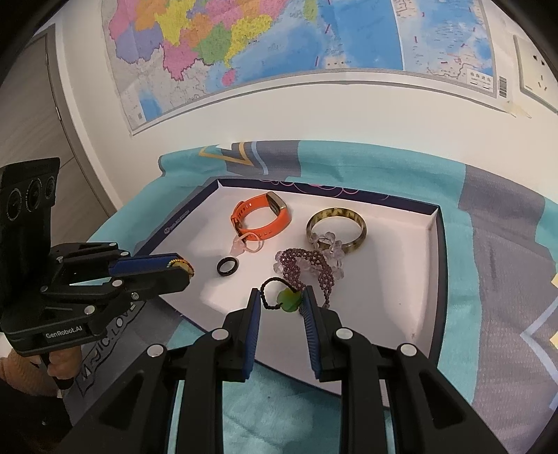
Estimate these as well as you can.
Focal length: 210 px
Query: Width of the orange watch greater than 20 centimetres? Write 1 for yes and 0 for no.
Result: 0
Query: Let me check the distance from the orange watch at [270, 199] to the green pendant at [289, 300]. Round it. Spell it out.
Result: fifteen centimetres
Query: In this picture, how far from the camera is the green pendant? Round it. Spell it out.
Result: twelve centimetres
